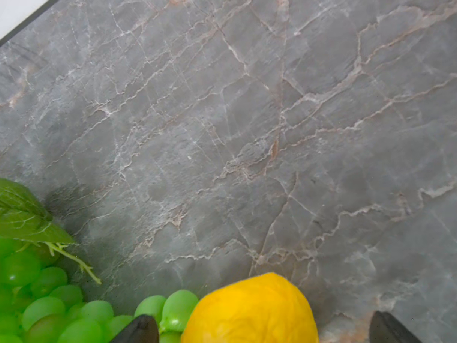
If this image were split down the middle into two tiles, which tile would lack the green grapes near column 27, row 333, right or left? Answer: right
To place a caption next to the green grapes near column 27, row 333 inside the gap between the green grapes near column 27, row 333 and the gripper, should it sit to the left or right of the green grapes near column 27, row 333? Answer: right
